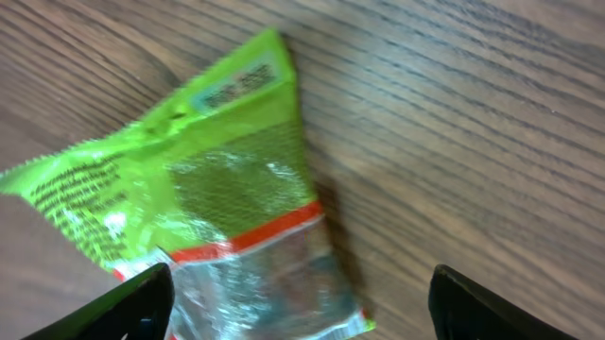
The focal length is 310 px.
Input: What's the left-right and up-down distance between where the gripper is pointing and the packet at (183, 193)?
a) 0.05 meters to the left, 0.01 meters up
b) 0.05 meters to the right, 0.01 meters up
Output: a) 0.05 meters to the left, 0.01 meters up
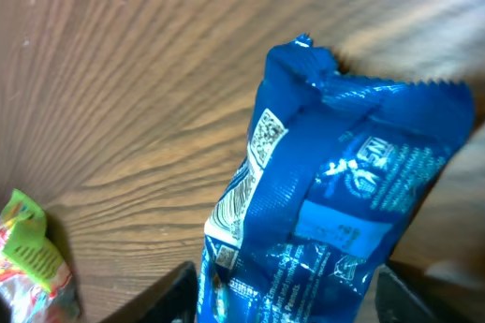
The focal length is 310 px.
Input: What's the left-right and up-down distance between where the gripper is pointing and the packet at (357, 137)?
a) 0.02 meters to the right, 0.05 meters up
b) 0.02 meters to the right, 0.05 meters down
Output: a) 0.02 meters to the right, 0.05 meters up
